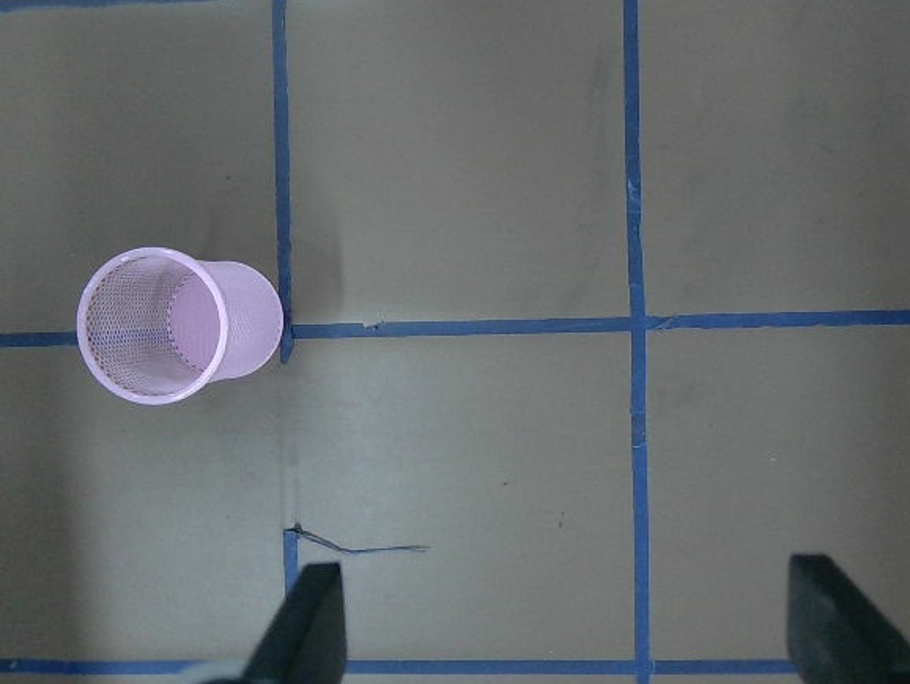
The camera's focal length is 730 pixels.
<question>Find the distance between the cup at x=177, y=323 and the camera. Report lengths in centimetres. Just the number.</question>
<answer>51.3</answer>
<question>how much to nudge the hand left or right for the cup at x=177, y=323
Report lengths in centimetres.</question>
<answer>24.6 left</answer>
